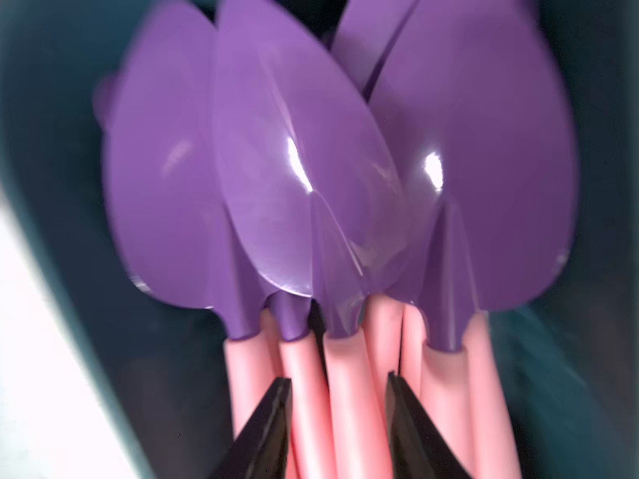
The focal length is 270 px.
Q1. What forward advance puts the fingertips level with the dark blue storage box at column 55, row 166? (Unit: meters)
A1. 0.019 meters or so.

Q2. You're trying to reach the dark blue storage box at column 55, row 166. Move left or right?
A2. Left, I think.

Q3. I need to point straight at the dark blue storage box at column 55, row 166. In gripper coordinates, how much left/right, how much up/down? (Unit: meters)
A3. It's 0.087 meters left and 0.069 meters up in the gripper's frame.

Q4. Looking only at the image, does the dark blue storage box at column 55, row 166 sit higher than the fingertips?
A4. Yes.

